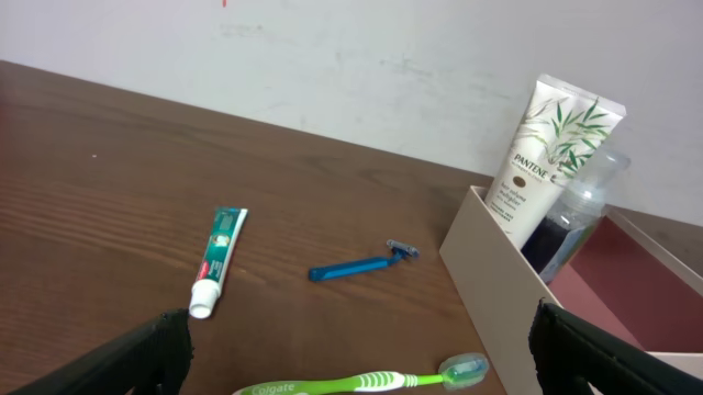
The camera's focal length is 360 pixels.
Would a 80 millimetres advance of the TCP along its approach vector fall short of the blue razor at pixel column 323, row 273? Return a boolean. true
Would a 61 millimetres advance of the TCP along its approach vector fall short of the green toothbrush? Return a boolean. true
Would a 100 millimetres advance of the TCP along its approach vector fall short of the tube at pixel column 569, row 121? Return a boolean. true
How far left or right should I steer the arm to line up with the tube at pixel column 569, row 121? right 172 millimetres
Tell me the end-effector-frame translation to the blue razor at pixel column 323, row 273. left 28 millimetres, down 137 millimetres, forward 197 millimetres
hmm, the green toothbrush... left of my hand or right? right
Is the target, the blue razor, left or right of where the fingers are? left
